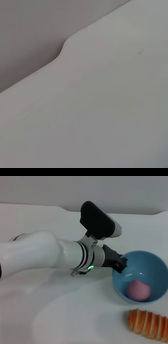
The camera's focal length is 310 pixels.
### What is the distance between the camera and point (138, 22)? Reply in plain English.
Roughly 47.4cm from the viewpoint.

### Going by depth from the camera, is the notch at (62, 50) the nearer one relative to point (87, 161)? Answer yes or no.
no

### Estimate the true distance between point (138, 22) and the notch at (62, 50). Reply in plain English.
Approximately 13.2cm.

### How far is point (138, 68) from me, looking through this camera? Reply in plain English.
It's 39.1cm away.

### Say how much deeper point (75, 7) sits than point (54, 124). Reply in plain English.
Around 9.5cm, I think.

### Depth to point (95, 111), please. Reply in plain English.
33.8cm.

